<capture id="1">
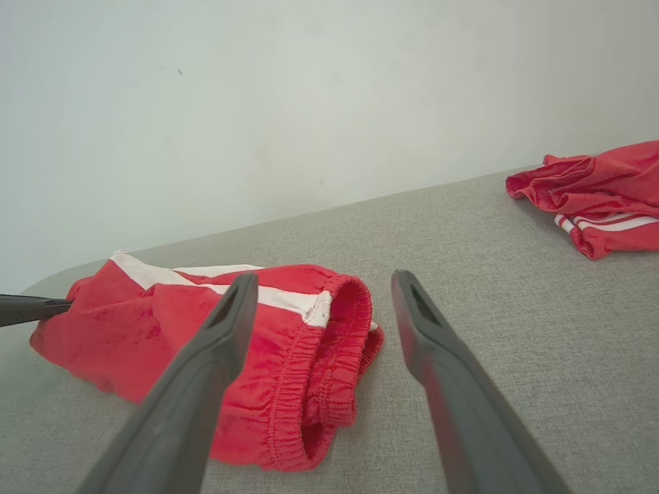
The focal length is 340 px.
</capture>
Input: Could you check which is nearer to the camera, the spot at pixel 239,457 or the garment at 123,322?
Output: The spot at pixel 239,457.
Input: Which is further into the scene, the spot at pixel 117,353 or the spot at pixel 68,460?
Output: The spot at pixel 117,353.
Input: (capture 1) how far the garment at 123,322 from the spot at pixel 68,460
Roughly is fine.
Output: About 108 mm.
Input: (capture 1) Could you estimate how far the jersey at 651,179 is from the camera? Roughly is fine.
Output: About 248 mm.
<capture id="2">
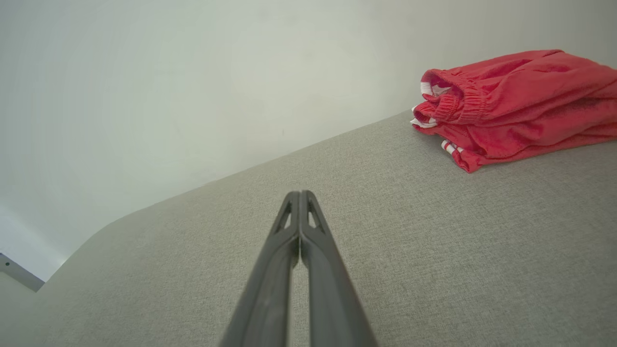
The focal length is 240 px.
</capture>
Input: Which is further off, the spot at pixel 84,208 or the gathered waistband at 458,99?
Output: The spot at pixel 84,208.
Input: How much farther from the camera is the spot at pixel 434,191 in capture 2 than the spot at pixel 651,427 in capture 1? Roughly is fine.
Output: 99 mm.
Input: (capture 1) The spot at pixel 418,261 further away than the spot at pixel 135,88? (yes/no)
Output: No.
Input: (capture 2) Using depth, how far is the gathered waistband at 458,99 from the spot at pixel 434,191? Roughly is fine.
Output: About 98 mm.
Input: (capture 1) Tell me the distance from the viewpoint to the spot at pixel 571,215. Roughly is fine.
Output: About 274 mm.
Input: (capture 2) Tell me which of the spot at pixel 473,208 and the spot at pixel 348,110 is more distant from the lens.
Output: The spot at pixel 348,110.
